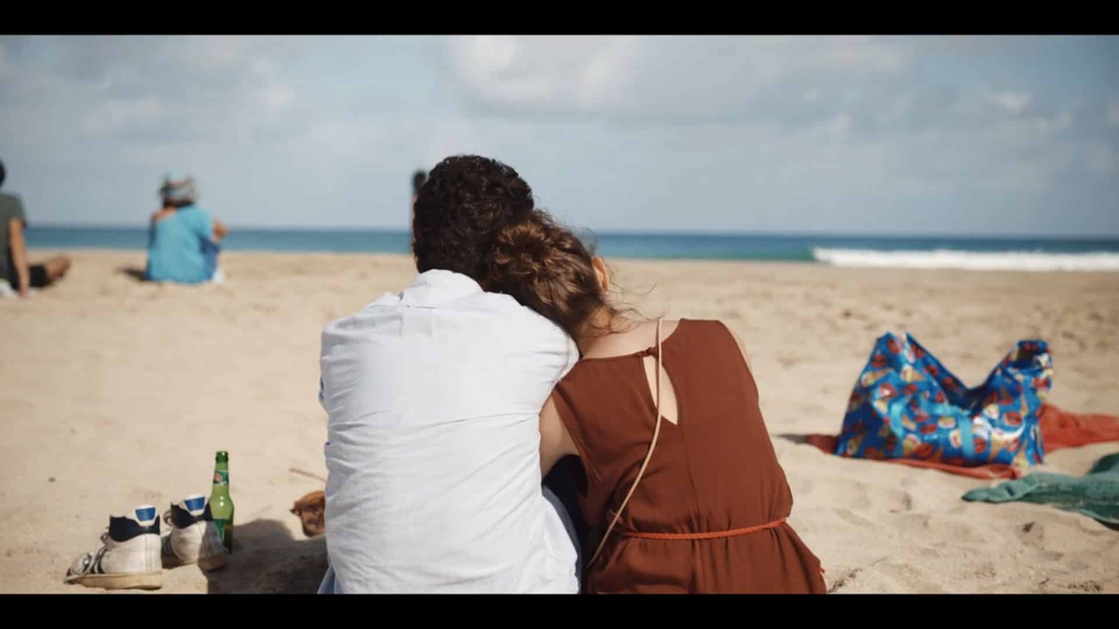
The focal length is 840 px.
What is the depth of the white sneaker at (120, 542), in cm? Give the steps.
Opposite edges: (65, 577), (163, 576)
Real size across the line of sight ≈ 31.9 cm
Apparent size = √((163 − 65)² + (577 − 576)²) = 98 px
Depth = focal length × real size / apparent size = 840 × 31.9 / 98 = 273.4 cm
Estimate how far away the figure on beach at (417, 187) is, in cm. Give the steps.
Opposite edges: (426, 171), (412, 205)
Real size across the line of sight ≈ 33.4 cm
Apparent size = √((426 − 412)² + (205 − 171)²) = 37 px
Depth = focal length × real size / apparent size = 840 × 33.4 / 37 = 758.3 cm
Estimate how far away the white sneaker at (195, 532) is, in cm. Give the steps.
Opposite edges: (202, 494), (203, 571)
Real size across the line of sight ≈ 26.4 cm
Apparent size = √((203 − 202)² + (571 − 494)²) = 77 px
Depth = focal length × real size / apparent size = 840 × 26.4 / 77 = 288.0 cm
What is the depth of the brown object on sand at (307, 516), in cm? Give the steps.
Opposite edges: (310, 491), (310, 537)
Real size across the line of sight ≈ 18.7 cm
Apparent size = 537 − 491 = 46 px
Depth = focal length × real size / apparent size = 840 × 18.7 / 46 = 341.5 cm
